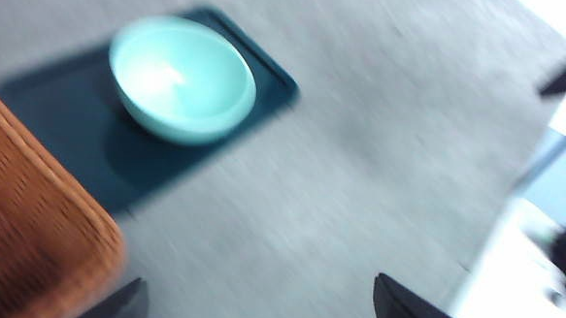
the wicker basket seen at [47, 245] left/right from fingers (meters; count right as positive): -0.152
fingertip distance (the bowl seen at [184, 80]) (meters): 0.350
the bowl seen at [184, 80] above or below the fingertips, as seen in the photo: above
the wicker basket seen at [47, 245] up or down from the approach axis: down
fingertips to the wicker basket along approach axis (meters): 0.170
